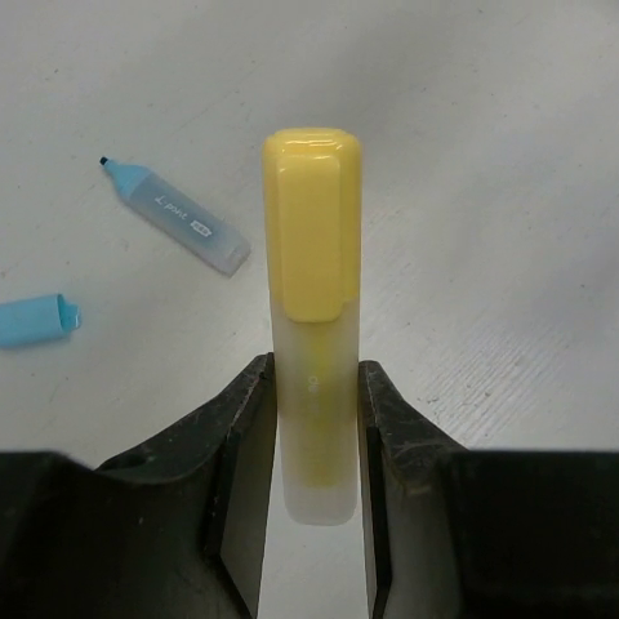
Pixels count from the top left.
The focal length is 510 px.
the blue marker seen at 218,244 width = 2.4cm
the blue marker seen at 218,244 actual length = 10.3cm
